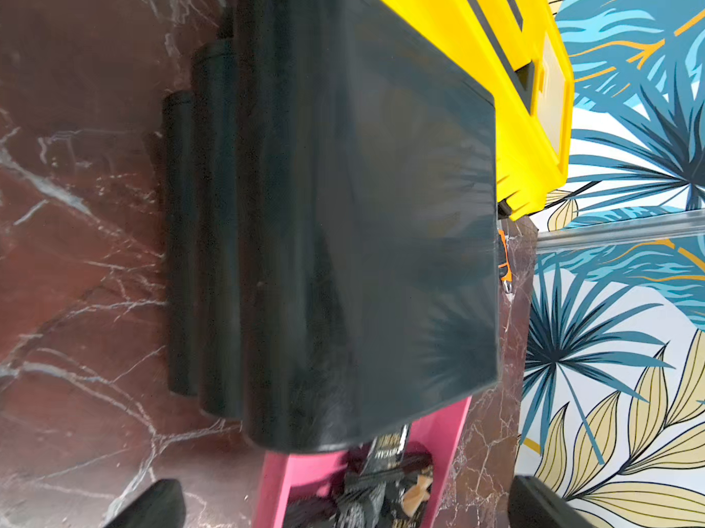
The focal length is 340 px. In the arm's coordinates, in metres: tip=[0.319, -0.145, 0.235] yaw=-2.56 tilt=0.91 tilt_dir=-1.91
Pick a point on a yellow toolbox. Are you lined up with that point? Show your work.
Yellow toolbox: pixel (494, 30)
Where the gripper would land, going straight down: (128, 378)
Offset right in the picture ≈ 0.204 m
Offset up in the picture ≈ 0.252 m
Picture right, in the arm's axes = (cos(yaw), sin(yaw)) = (cos(-2.56), sin(-2.56)) = (-0.836, -0.549)
Picture up, in the arm's axes = (-sin(yaw), cos(yaw)) = (0.549, -0.836)
Move = offset right × picture right + offset up × picture up = 0.204 × (-0.836, -0.549) + 0.252 × (0.549, -0.836) = (-0.032, -0.323) m
New position = tip + move = (0.319, -0.145) + (-0.032, -0.323) = (0.287, -0.468) m
Length of the move = √((-0.032)² + (-0.323)²) = 0.325 m
Lined up (within 0.02 m)? 0.325 ≥ 0.02, so no
